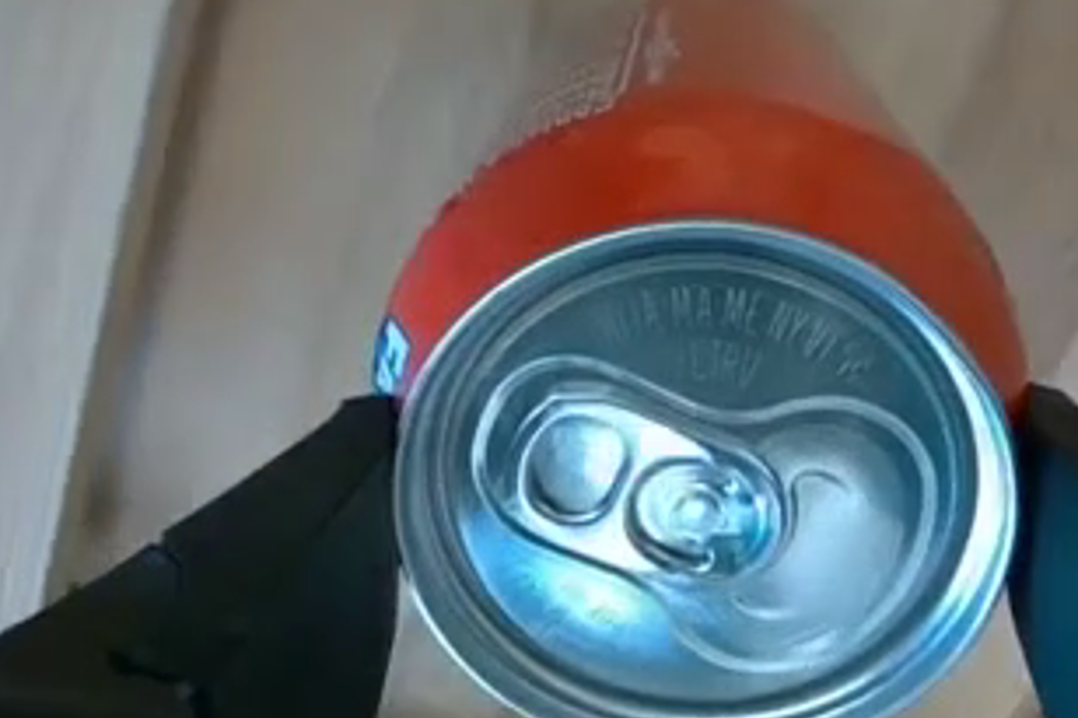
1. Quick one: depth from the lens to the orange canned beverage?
91 mm from the camera.
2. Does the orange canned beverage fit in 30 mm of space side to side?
no
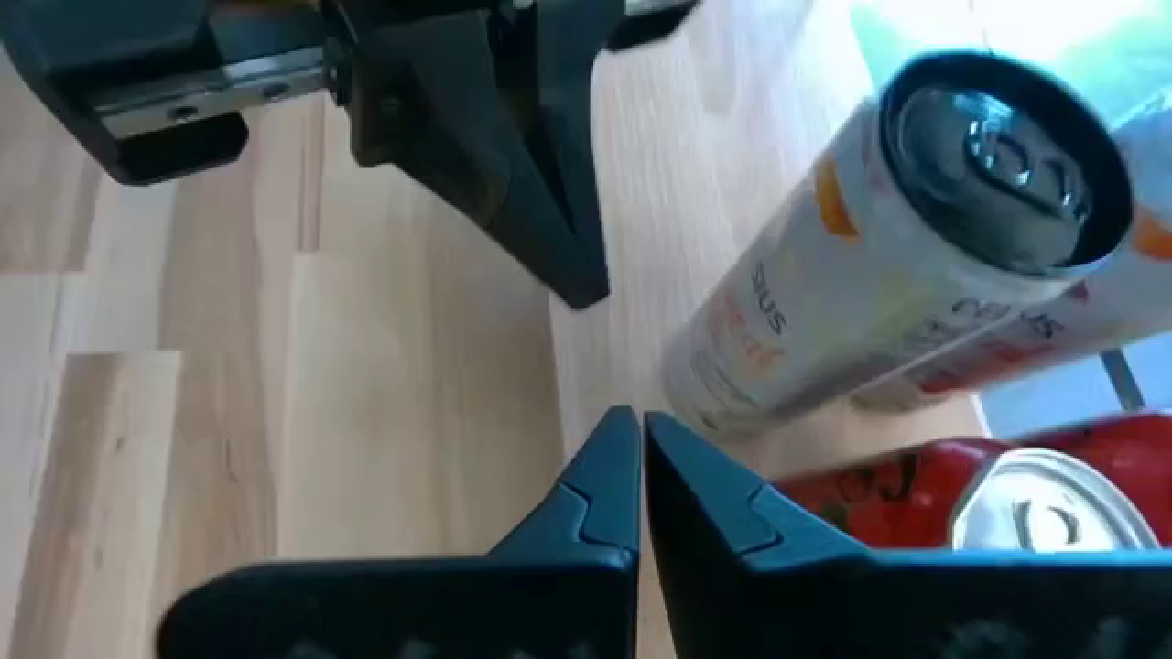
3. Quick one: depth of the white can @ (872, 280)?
138 mm from the camera.
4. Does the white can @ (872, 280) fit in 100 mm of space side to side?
yes
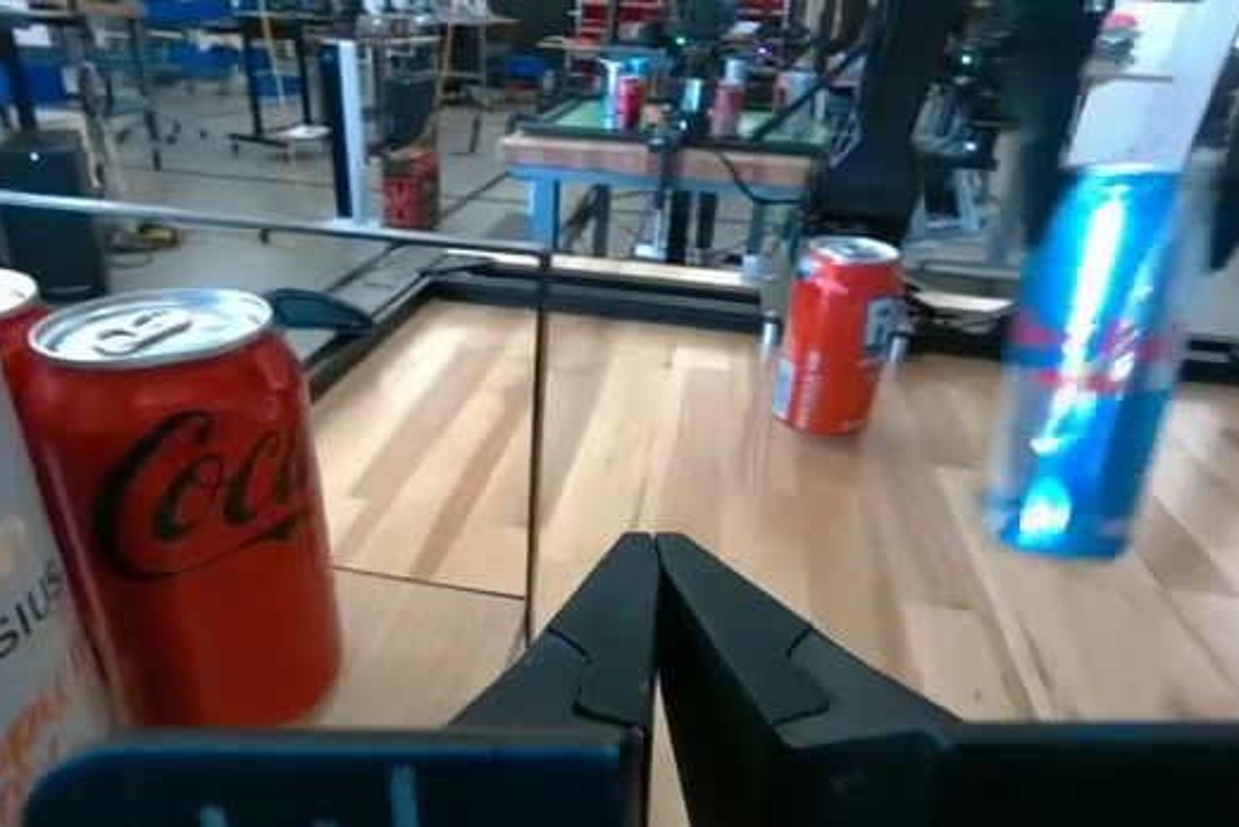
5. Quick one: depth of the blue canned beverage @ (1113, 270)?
245 mm from the camera.
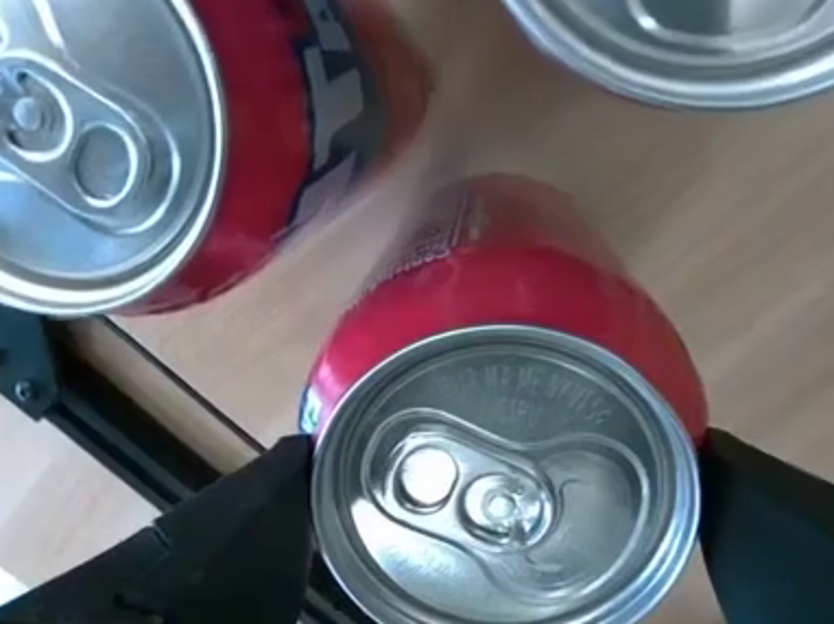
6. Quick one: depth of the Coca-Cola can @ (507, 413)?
92 mm from the camera.
